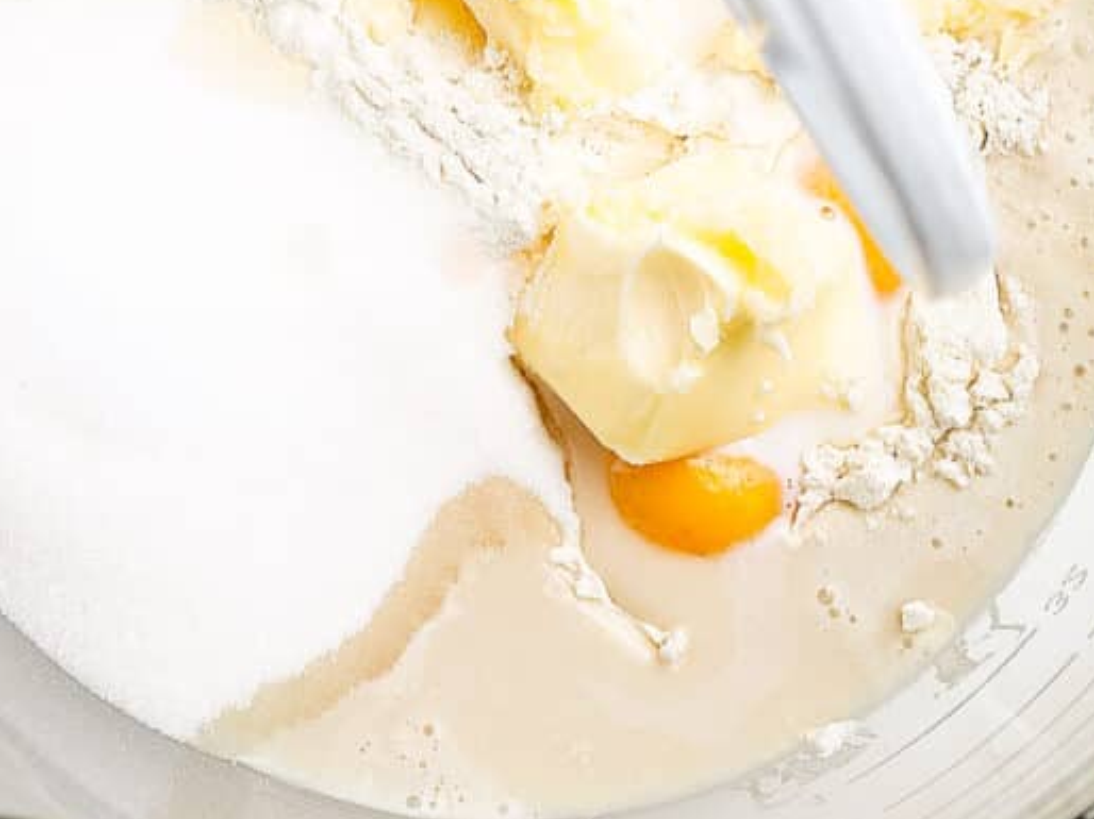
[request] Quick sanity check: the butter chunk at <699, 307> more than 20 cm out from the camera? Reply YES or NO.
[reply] YES
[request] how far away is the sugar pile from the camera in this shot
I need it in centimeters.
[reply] 49.9 cm
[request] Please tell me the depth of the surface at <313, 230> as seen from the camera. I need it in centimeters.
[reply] 49.6 cm
